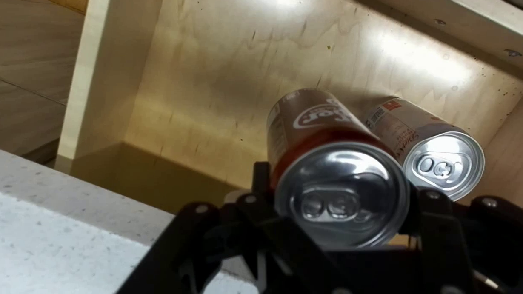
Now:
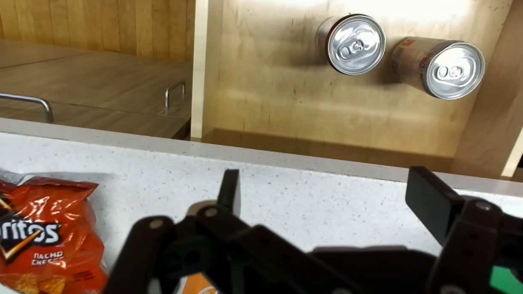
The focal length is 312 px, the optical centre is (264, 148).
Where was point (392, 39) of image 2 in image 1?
[373, 93]
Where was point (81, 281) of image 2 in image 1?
out of view
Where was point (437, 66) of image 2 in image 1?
[420, 154]
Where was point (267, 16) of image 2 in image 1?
[222, 17]
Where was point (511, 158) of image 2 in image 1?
hidden
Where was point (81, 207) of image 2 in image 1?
out of view
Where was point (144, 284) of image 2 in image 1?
on the gripper
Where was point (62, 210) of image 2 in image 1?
out of view
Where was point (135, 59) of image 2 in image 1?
hidden
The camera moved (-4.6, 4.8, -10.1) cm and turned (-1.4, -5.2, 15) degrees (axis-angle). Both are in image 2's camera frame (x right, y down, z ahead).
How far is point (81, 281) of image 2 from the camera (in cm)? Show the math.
Match in image 1: out of view, so can't triangulate
Estimated depth: about 28.3 cm
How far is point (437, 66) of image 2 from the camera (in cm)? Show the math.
Match in image 1: (420, 154)
Lens distortion: small
With the camera's turn undone = (420, 154) rotated by (1.4, 5.2, -15) degrees = (452, 100)
Shift in y = 100 - 66 = 34 px
Pixels from centre = 100 - 148 = -48 px
Depth = (focal length * move down - pixels from centre * move ahead) / shift = (312 * 4.8 - (-48) * (-10.1)) / 34 = (1497.6 - 484.8) / 34 = 1012.8 / 34 = 29.8 cm
